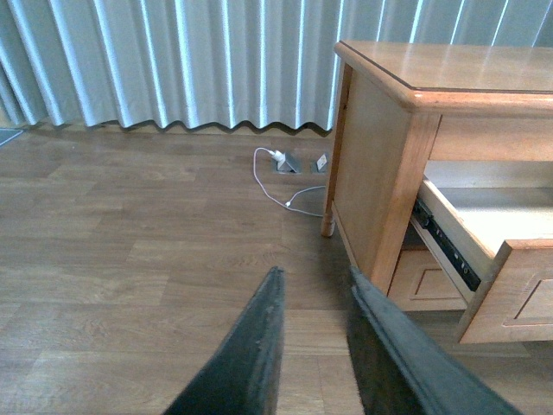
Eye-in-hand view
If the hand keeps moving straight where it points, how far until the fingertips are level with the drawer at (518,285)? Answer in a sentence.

The approach-axis offset between the TCP and the drawer at (518,285) is 0.174 m.

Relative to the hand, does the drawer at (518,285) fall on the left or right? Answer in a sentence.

From the hand's current position, the drawer at (518,285) is to the right.

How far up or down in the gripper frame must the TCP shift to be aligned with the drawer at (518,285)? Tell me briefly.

Go 0.162 m down.

